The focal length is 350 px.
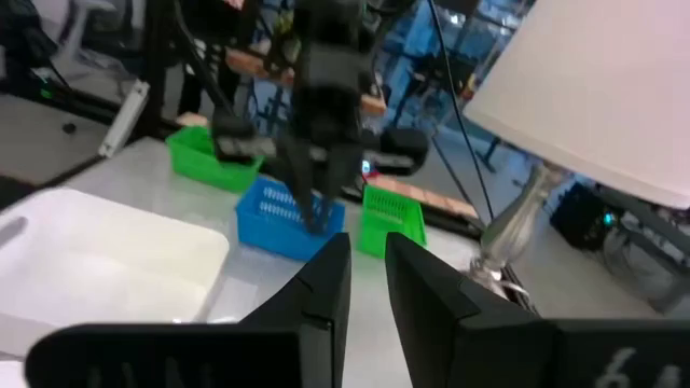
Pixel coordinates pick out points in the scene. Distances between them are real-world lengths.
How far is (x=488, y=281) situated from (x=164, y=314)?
0.422 meters

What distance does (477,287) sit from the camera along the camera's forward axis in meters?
0.071

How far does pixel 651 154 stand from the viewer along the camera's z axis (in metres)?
0.317

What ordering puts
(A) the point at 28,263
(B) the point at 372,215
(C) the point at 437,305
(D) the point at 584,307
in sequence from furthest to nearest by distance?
(D) the point at 584,307
(B) the point at 372,215
(A) the point at 28,263
(C) the point at 437,305

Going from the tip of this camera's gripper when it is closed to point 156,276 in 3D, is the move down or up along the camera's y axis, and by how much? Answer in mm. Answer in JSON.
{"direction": "down", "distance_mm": 76}

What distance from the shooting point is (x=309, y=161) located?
0.287 m

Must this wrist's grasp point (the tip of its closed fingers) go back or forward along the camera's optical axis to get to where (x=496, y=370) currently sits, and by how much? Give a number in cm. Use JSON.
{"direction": "back", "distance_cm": 6.0}

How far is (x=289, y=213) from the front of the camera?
603mm

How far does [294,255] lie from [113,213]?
23.3 cm

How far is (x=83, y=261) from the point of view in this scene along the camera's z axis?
1.273 feet

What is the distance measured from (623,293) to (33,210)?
362.8cm

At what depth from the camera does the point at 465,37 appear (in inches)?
157.87

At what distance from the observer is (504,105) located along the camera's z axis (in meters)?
0.374

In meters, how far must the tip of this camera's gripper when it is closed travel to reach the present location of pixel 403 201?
0.597

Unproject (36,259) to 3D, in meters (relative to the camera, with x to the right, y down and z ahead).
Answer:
(-0.315, 0.066, 0.356)

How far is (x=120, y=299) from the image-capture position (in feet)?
1.199

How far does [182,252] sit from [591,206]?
3810mm

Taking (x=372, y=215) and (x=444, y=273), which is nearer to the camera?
(x=444, y=273)

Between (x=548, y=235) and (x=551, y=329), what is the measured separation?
3.878 m

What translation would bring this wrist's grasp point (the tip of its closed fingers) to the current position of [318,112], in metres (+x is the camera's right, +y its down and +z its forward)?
(-0.032, -0.085, 0.179)

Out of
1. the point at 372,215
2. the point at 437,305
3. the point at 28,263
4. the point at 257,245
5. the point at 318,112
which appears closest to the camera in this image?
the point at 437,305

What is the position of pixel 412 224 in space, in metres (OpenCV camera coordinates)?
(0.126, 0.056, 0.654)

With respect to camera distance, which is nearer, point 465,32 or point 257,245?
point 257,245

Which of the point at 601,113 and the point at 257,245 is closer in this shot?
the point at 601,113

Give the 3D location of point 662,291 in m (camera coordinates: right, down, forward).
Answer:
(2.560, 0.781, 2.809)

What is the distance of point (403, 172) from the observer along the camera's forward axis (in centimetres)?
32.3

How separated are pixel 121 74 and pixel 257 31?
100.5cm
